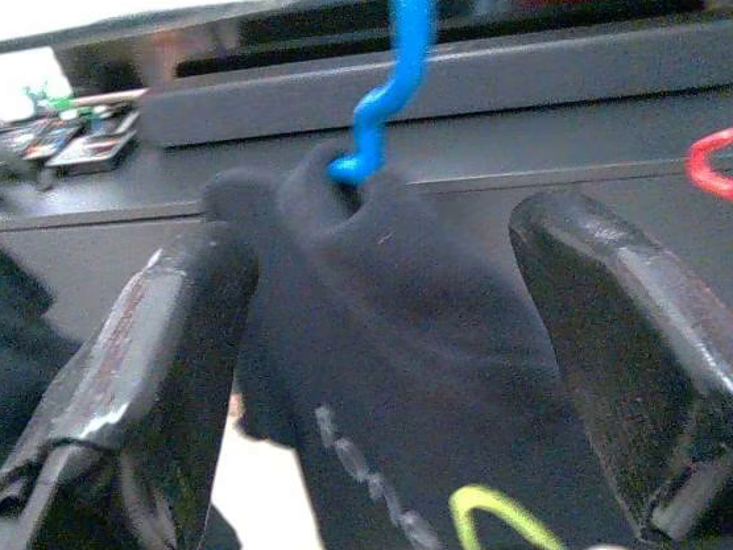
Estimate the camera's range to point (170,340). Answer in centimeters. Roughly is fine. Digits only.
6
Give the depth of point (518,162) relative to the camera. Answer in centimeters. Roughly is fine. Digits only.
54
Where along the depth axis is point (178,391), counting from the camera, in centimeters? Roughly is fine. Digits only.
6
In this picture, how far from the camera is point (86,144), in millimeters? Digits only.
767
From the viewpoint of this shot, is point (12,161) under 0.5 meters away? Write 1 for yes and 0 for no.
0
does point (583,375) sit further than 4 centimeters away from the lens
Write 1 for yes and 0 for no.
1
